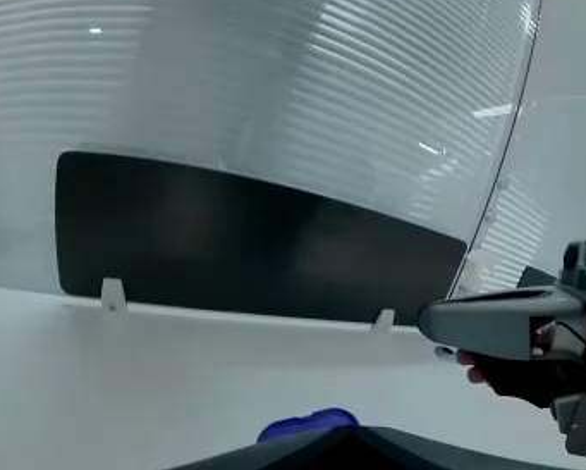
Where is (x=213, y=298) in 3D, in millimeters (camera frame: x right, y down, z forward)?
(-126, 96, 403)

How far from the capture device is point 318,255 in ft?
1.37

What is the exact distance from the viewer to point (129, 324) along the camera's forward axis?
35.1 centimetres

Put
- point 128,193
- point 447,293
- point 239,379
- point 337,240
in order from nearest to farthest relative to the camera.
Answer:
1. point 239,379
2. point 128,193
3. point 337,240
4. point 447,293

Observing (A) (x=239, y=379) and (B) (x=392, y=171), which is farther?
(B) (x=392, y=171)

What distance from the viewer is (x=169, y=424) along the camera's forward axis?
208mm

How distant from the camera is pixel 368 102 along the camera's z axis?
1.383 ft

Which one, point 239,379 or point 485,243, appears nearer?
point 239,379

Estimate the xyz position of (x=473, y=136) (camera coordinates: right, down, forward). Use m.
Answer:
(0.353, -0.222, 0.457)

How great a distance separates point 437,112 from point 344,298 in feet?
1.29

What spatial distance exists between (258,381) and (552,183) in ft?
2.77

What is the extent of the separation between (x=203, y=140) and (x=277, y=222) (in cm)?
16.8

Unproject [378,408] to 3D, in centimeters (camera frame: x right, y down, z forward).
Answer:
(10.5, 22.2, 27.0)

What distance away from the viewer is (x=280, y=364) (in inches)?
13.09

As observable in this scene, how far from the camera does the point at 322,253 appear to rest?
0.42 m

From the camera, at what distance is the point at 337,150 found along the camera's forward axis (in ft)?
1.42

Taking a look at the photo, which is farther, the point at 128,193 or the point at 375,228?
the point at 375,228

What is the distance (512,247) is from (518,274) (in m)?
0.10

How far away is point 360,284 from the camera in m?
0.44

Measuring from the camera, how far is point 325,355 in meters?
0.37

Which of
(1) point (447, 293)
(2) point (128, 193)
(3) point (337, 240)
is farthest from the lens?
(1) point (447, 293)

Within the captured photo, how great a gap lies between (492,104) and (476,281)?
38.8 cm

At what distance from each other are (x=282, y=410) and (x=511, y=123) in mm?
710
